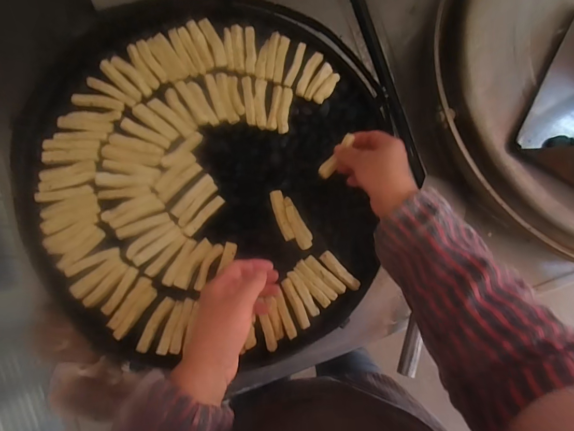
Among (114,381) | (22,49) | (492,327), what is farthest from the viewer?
(22,49)

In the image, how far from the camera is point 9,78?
1.786 ft

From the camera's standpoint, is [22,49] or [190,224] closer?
[190,224]

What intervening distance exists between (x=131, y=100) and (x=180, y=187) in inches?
6.10

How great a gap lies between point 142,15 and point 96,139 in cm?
20.4

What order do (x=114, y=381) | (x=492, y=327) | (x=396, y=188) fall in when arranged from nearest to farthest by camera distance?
(x=492, y=327), (x=396, y=188), (x=114, y=381)

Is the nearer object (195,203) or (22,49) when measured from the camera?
(195,203)

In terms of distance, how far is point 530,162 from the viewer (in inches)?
18.35

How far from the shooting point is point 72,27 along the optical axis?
584 millimetres

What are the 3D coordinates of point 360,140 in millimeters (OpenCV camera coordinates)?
(100, -103, 463)

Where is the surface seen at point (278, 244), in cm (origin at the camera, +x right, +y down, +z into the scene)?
(-1.2, 4.5, 51.9)

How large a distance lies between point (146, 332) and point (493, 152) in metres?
0.551

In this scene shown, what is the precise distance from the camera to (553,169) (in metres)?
0.459

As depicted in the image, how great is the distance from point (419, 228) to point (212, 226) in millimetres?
291

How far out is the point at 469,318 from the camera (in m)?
0.306

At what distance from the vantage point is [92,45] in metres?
0.514

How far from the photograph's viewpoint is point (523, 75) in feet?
1.583

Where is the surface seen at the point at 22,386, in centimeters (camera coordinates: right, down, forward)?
(-59.0, 38.1, 75.7)

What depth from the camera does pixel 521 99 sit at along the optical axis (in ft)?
1.554

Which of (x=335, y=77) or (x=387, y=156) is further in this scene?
(x=335, y=77)

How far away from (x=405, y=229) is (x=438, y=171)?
308 millimetres

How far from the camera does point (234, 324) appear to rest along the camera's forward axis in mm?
324

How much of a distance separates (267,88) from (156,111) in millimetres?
174
